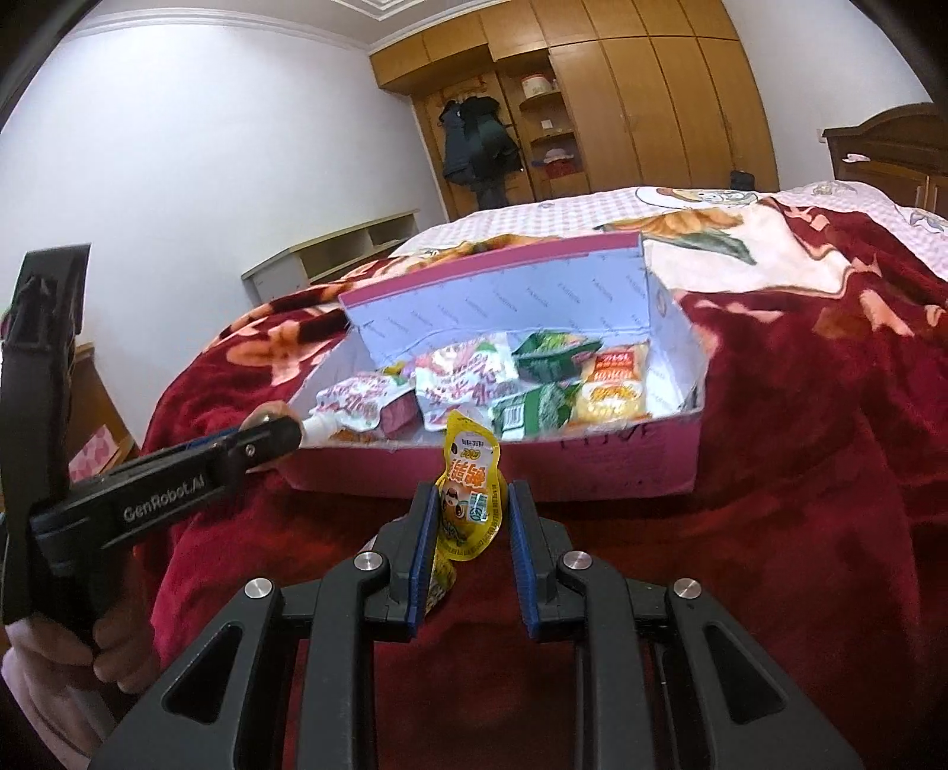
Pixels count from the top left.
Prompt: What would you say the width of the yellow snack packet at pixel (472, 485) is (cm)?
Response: 2.2

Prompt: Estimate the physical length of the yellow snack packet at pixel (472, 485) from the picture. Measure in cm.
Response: 4.6

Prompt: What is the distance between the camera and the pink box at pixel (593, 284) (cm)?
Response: 26.1

